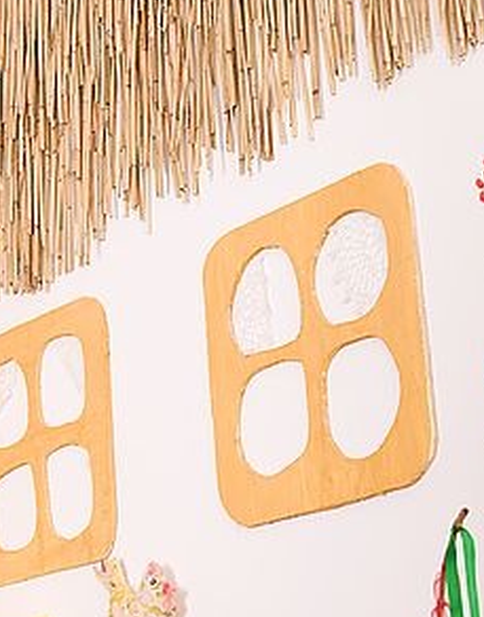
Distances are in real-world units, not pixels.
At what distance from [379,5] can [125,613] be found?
35.2 inches

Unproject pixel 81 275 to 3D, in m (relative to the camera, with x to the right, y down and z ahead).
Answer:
(-0.24, -0.05, 2.59)

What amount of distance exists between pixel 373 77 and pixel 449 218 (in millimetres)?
246

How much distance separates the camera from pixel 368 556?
202 cm

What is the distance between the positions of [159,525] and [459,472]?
585 mm

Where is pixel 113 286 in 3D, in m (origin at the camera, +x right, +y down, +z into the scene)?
(-0.19, -0.03, 2.52)

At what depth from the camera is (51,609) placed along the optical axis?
2.54 metres

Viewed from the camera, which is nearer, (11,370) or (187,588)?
(187,588)

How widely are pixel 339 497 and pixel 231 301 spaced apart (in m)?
0.35

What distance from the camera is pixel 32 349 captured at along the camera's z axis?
2.66m

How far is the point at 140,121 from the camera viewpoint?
2.49 metres

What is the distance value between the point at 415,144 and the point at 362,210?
4.1 inches

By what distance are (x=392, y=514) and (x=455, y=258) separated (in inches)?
12.1

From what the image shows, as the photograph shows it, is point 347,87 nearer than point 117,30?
Yes

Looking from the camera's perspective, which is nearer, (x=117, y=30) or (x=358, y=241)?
(x=358, y=241)

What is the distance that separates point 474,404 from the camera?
6.22ft

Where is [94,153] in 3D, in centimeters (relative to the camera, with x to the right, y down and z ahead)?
(-22, -23, 259)

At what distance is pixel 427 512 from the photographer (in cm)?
194

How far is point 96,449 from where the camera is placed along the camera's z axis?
248 cm

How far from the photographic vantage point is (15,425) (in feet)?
8.80

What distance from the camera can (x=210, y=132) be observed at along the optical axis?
237 cm
